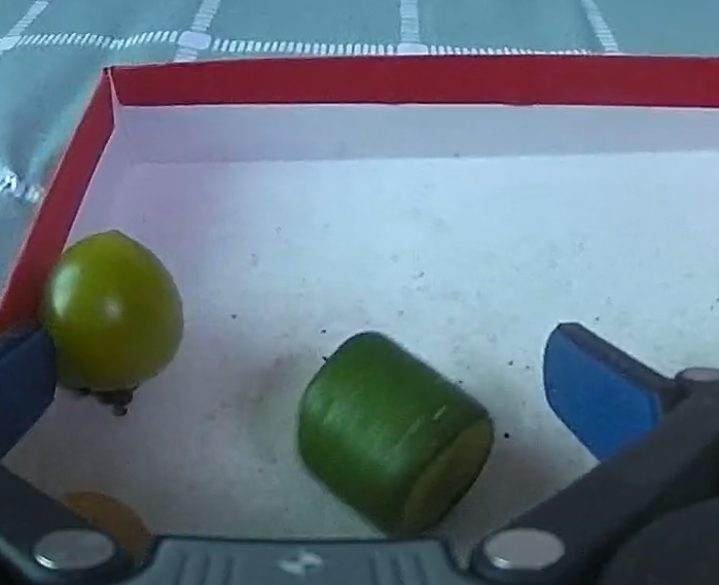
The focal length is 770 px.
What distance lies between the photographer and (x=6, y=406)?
118 millimetres

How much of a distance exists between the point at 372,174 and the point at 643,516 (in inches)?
7.11

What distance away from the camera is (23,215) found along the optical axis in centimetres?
22.3

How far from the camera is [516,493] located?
0.163 meters

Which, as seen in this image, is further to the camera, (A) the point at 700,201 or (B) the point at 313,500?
(A) the point at 700,201

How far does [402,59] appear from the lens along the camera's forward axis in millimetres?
231

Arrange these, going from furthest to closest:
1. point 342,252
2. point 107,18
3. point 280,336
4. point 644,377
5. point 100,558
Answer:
point 107,18
point 342,252
point 280,336
point 644,377
point 100,558

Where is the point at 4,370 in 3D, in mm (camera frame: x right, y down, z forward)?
(-58, 15, 117)

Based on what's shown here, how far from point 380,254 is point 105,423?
8.9cm

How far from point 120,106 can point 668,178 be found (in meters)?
0.182

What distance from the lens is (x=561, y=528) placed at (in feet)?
0.230

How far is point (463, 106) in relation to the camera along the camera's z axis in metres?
0.240

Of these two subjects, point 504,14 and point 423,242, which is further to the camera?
point 504,14

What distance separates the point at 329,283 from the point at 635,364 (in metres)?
0.103

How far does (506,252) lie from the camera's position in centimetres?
21.7

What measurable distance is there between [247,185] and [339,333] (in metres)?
0.066

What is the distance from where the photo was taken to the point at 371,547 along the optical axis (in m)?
0.068

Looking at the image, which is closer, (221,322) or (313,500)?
(313,500)

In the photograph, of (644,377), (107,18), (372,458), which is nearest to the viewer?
(644,377)

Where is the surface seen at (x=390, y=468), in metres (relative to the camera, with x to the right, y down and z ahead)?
(0.006, 0.033, 0.140)

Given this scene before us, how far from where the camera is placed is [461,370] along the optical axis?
7.39 inches

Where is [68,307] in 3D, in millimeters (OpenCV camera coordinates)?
(-62, 5, 158)

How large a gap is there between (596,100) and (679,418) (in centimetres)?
17.5
